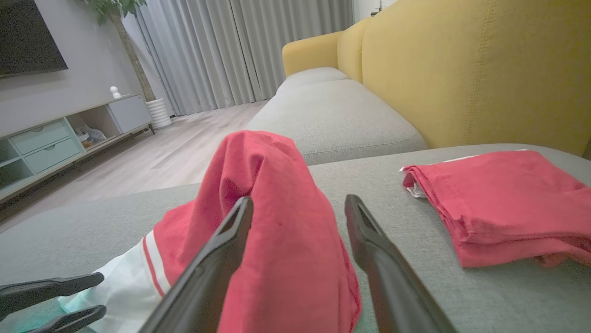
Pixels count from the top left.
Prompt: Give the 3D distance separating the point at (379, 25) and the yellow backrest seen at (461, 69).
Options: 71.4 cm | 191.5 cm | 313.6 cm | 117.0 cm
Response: 71.4 cm

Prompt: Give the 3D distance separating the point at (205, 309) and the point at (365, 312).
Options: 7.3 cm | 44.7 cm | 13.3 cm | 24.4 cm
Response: 13.3 cm

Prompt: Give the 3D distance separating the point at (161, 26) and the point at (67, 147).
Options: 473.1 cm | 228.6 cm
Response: 228.6 cm

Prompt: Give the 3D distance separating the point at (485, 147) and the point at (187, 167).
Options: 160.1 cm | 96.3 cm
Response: 160.1 cm

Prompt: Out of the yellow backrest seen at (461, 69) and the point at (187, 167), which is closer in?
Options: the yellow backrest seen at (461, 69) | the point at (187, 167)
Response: the yellow backrest seen at (461, 69)

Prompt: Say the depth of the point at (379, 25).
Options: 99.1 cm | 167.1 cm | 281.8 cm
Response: 99.1 cm

